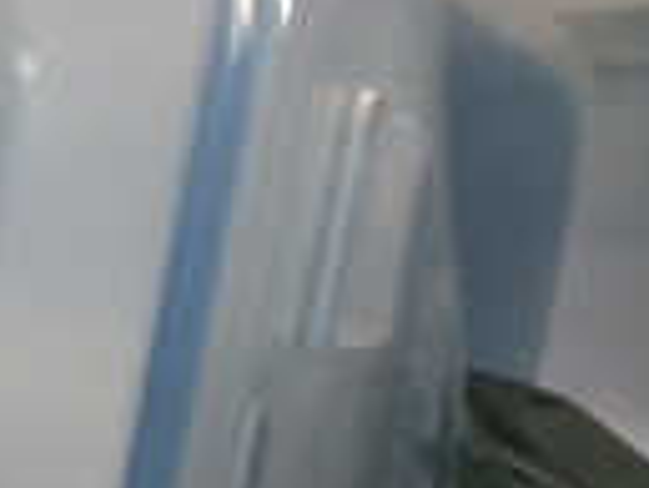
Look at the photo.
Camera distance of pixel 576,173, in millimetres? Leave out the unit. 155
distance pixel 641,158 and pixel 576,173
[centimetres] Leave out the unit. 0.8
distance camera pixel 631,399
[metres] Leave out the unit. 0.144
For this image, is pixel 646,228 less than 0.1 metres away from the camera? No.
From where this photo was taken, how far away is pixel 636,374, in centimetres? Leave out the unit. 14.4
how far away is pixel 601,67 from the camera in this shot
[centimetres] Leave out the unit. 16.1
